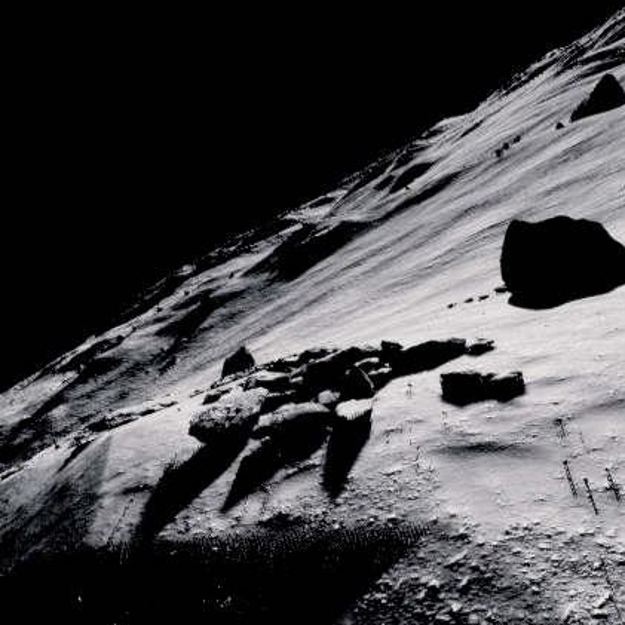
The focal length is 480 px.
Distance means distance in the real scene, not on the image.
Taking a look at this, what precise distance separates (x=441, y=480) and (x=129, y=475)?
21.0 feet

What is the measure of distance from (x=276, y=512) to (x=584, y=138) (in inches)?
3645

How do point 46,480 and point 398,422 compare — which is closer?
point 398,422

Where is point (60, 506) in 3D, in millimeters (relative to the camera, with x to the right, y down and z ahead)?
(-5510, 4283, 9921)

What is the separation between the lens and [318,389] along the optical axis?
10178 millimetres

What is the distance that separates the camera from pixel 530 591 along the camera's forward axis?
3.33 m

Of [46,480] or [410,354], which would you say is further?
[46,480]

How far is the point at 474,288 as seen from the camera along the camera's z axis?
31.5m

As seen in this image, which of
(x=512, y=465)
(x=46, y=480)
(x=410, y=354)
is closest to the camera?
(x=512, y=465)

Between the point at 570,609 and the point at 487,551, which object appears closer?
the point at 570,609

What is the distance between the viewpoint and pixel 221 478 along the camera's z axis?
7097 millimetres

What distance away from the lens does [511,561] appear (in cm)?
362

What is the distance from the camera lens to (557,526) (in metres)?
3.83

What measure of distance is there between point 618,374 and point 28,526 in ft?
39.8

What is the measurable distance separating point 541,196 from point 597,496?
6189 centimetres

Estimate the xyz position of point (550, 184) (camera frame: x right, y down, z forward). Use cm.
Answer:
(3024, -1578, 6286)

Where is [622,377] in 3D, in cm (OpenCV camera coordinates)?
(396, 87, 604)

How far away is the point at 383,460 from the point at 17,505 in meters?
15.5

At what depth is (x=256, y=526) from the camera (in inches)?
215

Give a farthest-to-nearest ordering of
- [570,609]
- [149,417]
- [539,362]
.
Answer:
[149,417] > [539,362] > [570,609]

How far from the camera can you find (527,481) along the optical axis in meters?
4.51

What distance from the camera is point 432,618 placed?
11.6ft

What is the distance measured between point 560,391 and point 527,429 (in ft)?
3.56
